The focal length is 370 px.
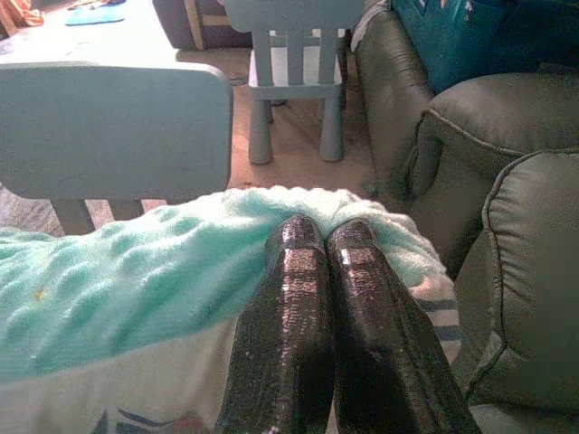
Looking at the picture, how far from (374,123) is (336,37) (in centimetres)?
29.2

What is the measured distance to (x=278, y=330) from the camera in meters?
0.059

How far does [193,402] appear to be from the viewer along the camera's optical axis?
0.325ft

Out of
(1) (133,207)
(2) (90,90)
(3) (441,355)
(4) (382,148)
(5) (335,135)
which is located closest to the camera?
(3) (441,355)

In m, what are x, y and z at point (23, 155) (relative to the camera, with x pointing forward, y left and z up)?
(0.523, 0.389, 0.092)

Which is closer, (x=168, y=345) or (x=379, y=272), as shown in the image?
(x=379, y=272)

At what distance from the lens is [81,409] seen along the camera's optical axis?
10.6 cm

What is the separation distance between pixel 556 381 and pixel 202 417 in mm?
377

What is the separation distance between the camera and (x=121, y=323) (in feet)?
0.354

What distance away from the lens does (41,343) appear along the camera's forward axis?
4.48 inches

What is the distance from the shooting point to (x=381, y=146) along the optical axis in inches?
33.52

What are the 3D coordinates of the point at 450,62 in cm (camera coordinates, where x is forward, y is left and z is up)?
(66.0, -28.7, 28.3)

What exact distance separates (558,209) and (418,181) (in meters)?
0.358

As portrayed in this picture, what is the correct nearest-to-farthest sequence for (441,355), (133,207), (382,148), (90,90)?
1. (441,355)
2. (90,90)
3. (133,207)
4. (382,148)

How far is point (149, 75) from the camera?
17.90 inches

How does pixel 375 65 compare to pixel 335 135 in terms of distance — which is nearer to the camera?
pixel 375 65

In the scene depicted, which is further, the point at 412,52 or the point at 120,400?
the point at 412,52

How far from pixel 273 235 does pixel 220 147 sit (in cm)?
43.5

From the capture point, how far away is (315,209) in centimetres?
10.8

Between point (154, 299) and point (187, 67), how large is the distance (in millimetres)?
421

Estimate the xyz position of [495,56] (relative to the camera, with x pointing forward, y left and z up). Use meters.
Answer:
(0.612, -0.342, 0.273)

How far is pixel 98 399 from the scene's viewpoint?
0.106 meters

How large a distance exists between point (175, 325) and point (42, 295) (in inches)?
2.27
